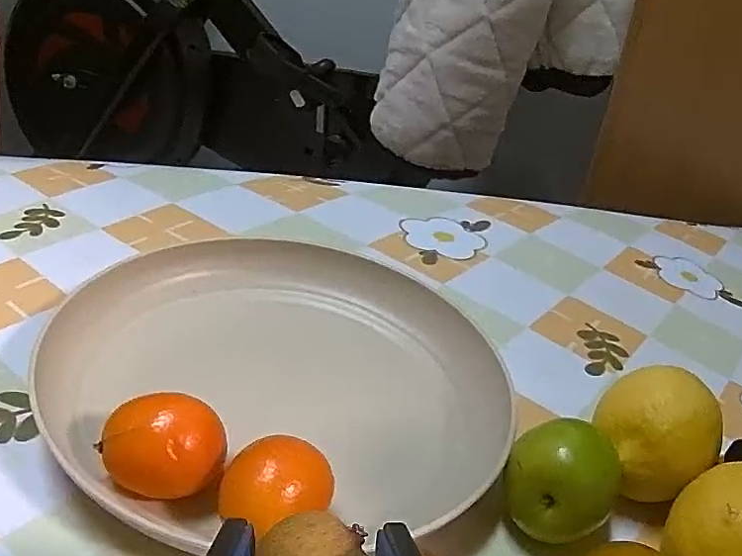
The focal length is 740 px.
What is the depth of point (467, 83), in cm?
80.2
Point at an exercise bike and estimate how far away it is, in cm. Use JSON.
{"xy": [110, 71], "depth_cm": 119.1}
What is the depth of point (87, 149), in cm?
130.7
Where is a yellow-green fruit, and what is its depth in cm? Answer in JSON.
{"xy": [731, 526], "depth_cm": 22.1}
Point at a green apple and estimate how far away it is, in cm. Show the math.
Location: (561, 473)
Edge pixels: (562, 418), (562, 542)
Span in the image = 542 - 418 = 124 px
Real span: about 4.6 cm
Distance from the camera = focal length * real span / span in the image = 740 * 4.6 / 124 = 27.5 cm
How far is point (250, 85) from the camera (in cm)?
114.6
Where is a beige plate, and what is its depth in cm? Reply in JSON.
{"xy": [329, 348], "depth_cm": 34.4}
